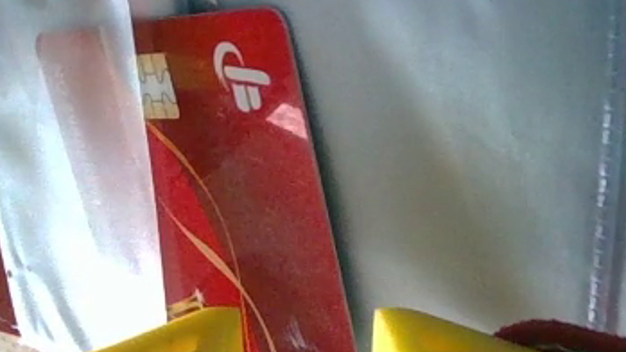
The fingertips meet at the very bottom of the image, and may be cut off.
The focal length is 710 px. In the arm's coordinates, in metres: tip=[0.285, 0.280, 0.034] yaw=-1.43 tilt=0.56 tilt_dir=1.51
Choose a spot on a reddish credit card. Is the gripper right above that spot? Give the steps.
Reddish credit card: at (244, 221)
Where the gripper would land: (369, 271)
Offset right in the picture ≈ -0.021 m
Offset up in the picture ≈ 0.004 m
Picture right, in the arm's axes = (cos(yaw), sin(yaw)) = (cos(-1.43), sin(-1.43)) = (0.140, -0.990)
Picture up, in the arm's axes = (-sin(yaw), cos(yaw)) = (0.990, 0.140)
Move = offset right × picture right + offset up × picture up = -0.021 × (0.140, -0.990) + 0.004 × (0.990, 0.140) = (0.001, 0.021) m
Target = tip + move = (0.285, 0.280) + (0.001, 0.021) = (0.286, 0.301) m
Distance to move = √(0.001² + 0.021²) = 0.021 m
Lined up (within 0.02 m)? 0.021 ≥ 0.02, so no
